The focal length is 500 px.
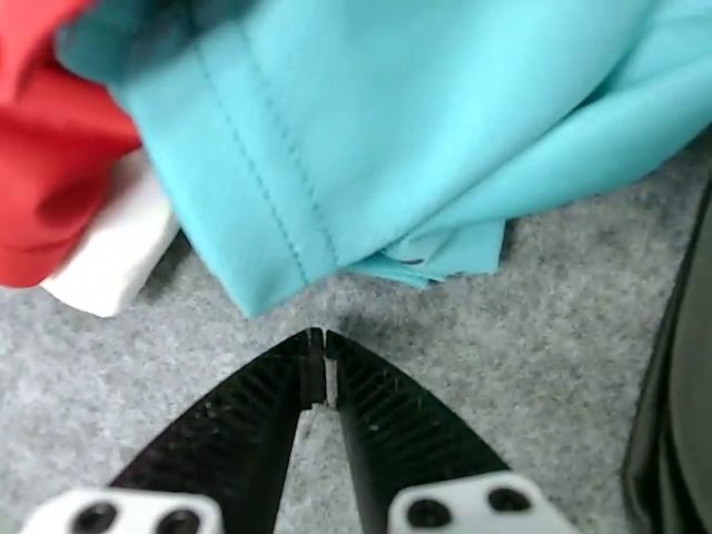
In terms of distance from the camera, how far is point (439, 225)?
98 millimetres

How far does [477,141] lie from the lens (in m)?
0.08

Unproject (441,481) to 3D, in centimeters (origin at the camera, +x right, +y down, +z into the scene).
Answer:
(1.5, 3.4, 7.8)

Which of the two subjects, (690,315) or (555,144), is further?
(690,315)

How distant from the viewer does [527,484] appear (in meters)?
0.08

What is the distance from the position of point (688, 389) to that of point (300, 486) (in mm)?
102

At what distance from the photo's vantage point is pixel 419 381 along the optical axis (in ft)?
0.44

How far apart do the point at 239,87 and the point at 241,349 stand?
8.6 centimetres

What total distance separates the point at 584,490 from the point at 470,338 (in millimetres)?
48

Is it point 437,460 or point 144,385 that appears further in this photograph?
point 144,385

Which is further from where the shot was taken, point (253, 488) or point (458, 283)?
point (458, 283)

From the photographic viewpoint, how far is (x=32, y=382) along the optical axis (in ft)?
0.50

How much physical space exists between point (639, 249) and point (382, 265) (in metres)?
0.07

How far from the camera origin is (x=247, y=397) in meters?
0.10

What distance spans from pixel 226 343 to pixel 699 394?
0.394 ft

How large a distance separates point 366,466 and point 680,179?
0.344 feet

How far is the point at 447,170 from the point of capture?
0.279 ft

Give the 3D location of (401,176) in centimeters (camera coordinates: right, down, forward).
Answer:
(1.0, -1.4, 8.6)

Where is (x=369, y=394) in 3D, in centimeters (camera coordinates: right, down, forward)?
(0.6, 2.7, 10.2)

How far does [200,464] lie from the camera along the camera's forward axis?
3.25 inches

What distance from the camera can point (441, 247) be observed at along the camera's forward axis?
0.11 m
